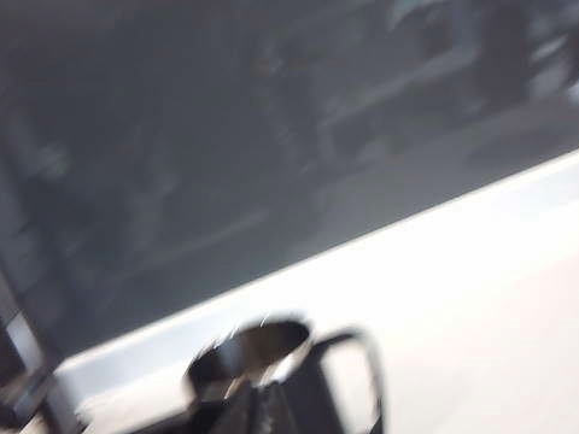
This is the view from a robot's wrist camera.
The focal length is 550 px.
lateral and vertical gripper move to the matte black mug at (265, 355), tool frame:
Left 28 mm, down 211 mm.
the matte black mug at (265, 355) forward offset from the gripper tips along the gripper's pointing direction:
199 mm.
